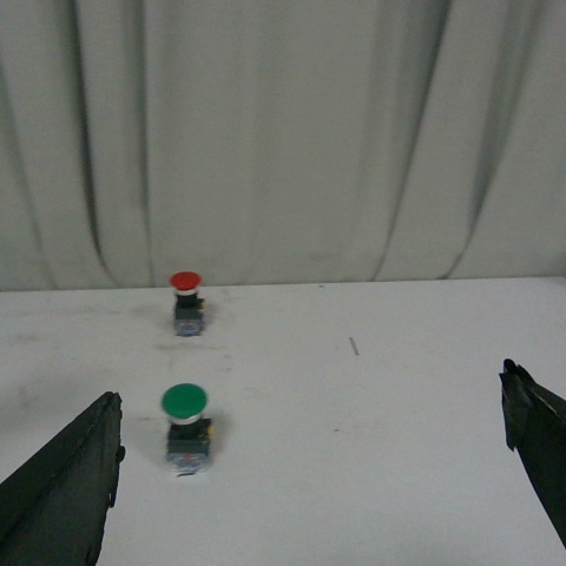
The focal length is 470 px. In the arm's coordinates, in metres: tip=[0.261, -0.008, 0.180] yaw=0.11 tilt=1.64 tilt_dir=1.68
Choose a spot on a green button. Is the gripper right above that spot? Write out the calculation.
Green button: pixel (185, 425)
Where the gripper would land: below the picture
Offset right in the picture ≈ -0.066 m
Offset up in the picture ≈ 0.216 m
Picture right, in the arm's axes = (cos(yaw), sin(yaw)) = (cos(0.11), sin(0.11)) = (0.994, 0.110)
Picture up, in the arm's axes = (-sin(yaw), cos(yaw)) = (-0.110, 0.994)
Move = offset right × picture right + offset up × picture up = -0.066 × (0.994, 0.110) + 0.216 × (-0.110, 0.994) = (-0.089, 0.207) m
New position = tip + move = (0.261, -0.008) + (-0.089, 0.207) = (0.172, 0.199) m
Distance to move = √((-0.089)² + 0.207²) = 0.225 m
Lined up (within 0.02 m)? 0.225 ≥ 0.02, so no
